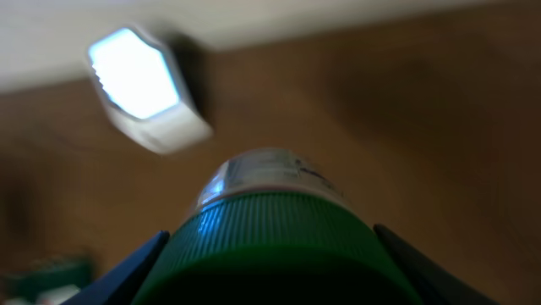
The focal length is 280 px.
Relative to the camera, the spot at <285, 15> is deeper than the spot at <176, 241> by 298 mm.
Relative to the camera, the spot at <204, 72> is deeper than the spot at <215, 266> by 337 mm.
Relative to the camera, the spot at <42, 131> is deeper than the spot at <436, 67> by 130 mm.
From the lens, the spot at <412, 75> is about 316 mm away.
